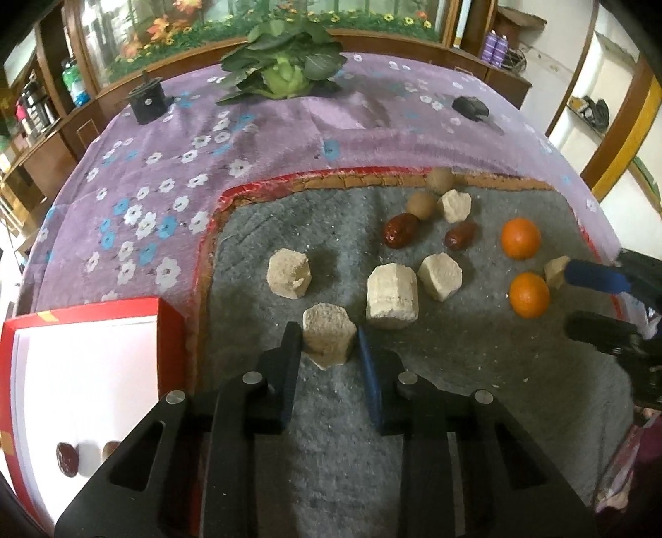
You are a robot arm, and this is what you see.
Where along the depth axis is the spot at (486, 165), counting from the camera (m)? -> Somewhere near 0.218 m.
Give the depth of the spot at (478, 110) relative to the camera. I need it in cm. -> The camera is 27.9 cm from the spot at (478, 110).
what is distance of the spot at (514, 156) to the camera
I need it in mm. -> Somewhere near 255 mm.
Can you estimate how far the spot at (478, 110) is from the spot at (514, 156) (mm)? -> Estimated: 93 mm.
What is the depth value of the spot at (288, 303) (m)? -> I'd say 0.143 m.
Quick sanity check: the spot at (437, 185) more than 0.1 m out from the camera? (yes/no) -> yes
